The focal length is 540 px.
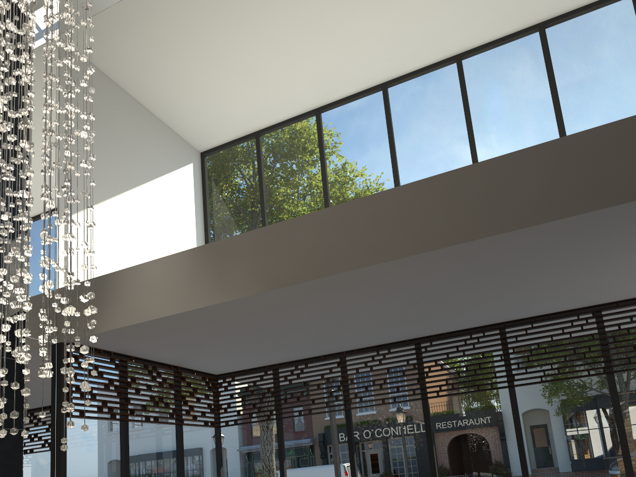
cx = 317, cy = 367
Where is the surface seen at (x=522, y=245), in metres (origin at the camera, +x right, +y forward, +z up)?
(1.31, 3.43, 0.78)

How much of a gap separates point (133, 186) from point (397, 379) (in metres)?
3.62

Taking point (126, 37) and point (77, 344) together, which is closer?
point (77, 344)

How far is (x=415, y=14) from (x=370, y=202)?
3107mm

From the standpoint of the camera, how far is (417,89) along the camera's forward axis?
617 centimetres

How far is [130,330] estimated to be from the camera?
14.7 feet

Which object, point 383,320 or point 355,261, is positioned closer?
point 355,261

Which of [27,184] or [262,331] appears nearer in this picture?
[27,184]

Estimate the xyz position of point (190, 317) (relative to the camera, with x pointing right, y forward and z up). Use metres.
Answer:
(-1.02, 4.30, 0.40)

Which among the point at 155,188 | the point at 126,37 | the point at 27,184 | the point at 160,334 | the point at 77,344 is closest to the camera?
the point at 77,344

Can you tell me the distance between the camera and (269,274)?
12.7 ft

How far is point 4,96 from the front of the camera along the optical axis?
2.71 meters

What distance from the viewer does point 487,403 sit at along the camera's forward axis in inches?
211

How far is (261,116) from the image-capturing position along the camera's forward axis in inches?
265

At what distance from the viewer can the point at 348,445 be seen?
19.2ft

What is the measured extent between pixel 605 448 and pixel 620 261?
6.08ft

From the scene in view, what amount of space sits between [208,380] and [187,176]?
8.86 feet

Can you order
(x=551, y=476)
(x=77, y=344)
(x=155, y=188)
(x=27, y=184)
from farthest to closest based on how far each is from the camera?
1. (x=155, y=188)
2. (x=551, y=476)
3. (x=27, y=184)
4. (x=77, y=344)

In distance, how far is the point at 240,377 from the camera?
660 cm

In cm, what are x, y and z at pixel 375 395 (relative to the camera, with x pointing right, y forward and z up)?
(62, 577, -31)

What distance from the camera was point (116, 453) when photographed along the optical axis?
5.09m

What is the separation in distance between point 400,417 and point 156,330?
2.66 metres

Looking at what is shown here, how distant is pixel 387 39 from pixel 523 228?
3.70 meters
